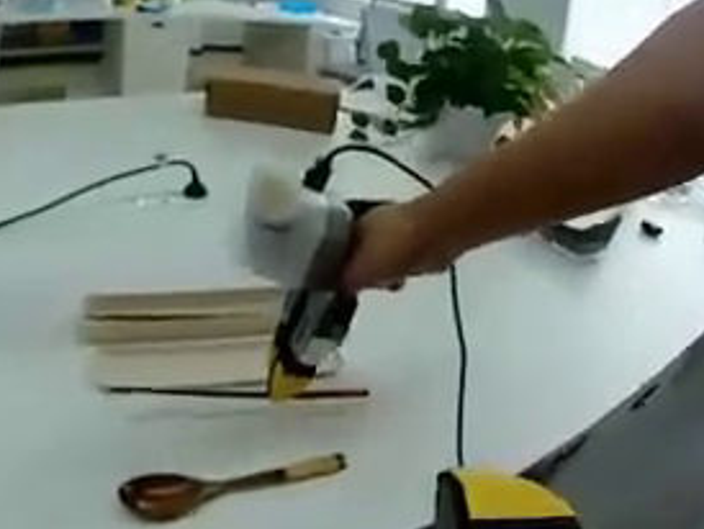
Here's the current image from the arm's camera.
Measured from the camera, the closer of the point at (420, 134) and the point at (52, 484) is the point at (52, 484).
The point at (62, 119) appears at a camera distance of 1011 mm.
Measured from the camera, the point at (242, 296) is 578 mm away.
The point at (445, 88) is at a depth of 1113 mm.
